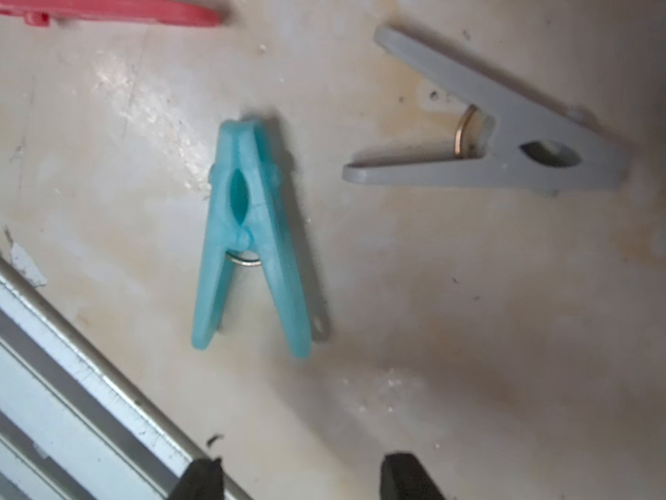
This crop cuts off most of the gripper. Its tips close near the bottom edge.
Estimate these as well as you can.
1. Does the hand's line of travel pass the teal clothespin at pixel (247, 225) at a distance of 2 centimeters or less?
(A) No (B) Yes
A
2. I need to line up with the grey clothespin at pixel (545, 154). How far sideways?
(A) 5.5 centimeters left (B) 5.5 centimeters right
B
3. If I'm looking through this camera, how far away is the grey clothespin at pixel (545, 154)?
(A) 5.3 centimeters (B) 9.9 centimeters
B
4. how far ahead of the gripper tips is the teal clothespin at pixel (247, 225) along its axis
(A) 3.2 centimeters (B) 6.9 centimeters (C) 14.8 centimeters (D) 31.7 centimeters
A
